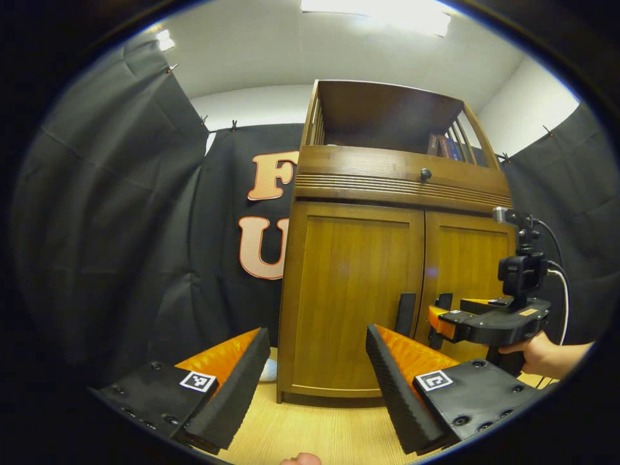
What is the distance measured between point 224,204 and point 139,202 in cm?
48.1

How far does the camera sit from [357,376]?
35.9cm

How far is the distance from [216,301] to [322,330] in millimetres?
802

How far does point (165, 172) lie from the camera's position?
2.563 feet

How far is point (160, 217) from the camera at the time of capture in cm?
77.6

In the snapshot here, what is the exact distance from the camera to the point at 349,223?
16.78 inches

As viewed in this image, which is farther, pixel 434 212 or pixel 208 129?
pixel 208 129

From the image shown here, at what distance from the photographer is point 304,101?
1.80 meters

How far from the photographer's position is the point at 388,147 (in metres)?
0.89

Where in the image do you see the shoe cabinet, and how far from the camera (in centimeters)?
(353, 290), 39.9 centimeters

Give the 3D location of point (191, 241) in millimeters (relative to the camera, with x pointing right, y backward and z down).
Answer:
(-616, -948, 48)

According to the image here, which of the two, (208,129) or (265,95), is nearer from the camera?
(208,129)

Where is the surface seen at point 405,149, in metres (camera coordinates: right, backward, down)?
(0.471, -0.868, -0.469)

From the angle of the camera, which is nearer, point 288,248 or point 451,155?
point 288,248

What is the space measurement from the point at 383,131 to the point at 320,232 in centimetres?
74.9

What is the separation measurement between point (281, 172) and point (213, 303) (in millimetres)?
860

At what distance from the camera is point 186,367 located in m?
0.07

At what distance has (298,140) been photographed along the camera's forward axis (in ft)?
3.50
